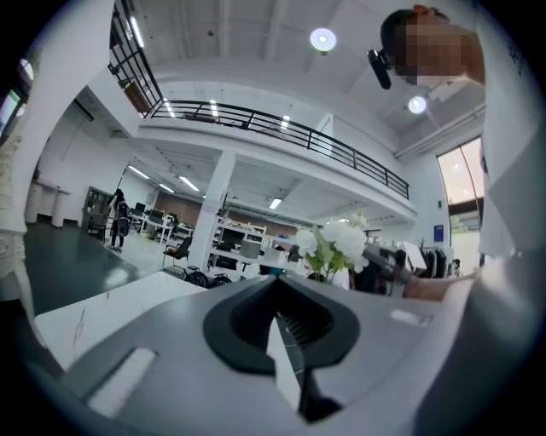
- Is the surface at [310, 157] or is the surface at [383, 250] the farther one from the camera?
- The surface at [310, 157]
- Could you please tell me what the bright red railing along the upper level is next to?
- The railing along the upper level is actually black rather than red, and it runs along the edge of a white balcony.
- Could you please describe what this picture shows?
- This is a wide-angle view from a gripper inside a bright, two-level workspace with desks and chairs, a person close by on the right, and another person standing in the background on the left.
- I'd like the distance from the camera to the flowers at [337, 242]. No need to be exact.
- 0.2 meters
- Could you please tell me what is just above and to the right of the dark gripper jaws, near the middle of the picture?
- Those are white flowers with green leaves.
